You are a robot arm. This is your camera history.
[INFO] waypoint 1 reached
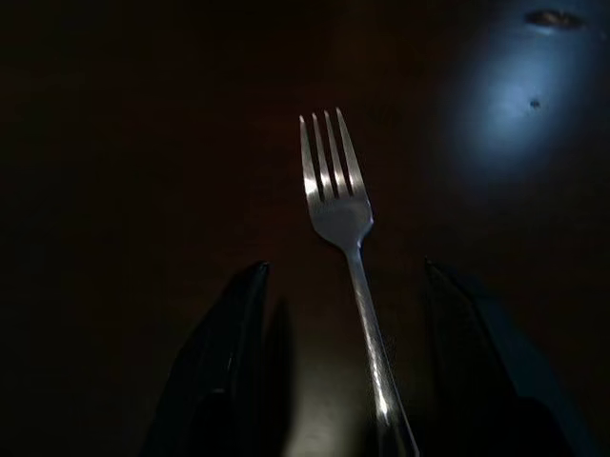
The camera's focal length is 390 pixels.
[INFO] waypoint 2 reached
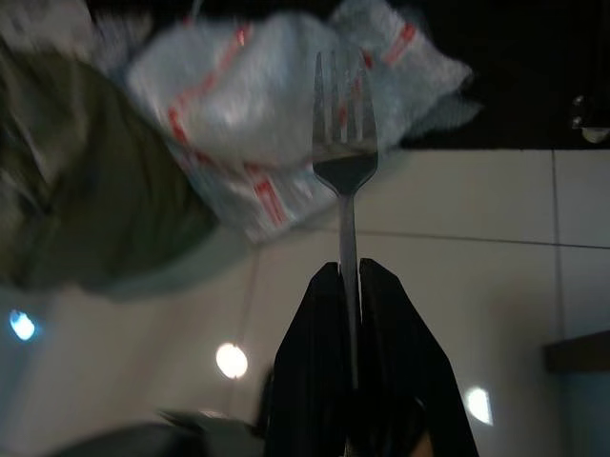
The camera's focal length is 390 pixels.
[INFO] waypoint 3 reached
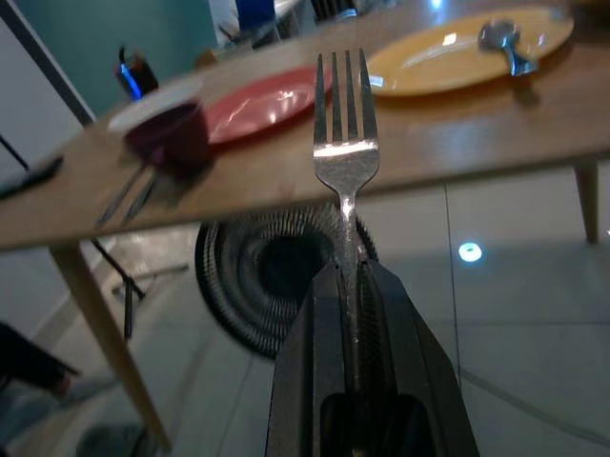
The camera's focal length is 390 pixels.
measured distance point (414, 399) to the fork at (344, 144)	8.6 centimetres.
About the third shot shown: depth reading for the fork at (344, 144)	13.1 centimetres.
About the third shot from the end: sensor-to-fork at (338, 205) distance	15.0 centimetres.
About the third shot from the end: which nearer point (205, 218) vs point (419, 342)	Point (419, 342).
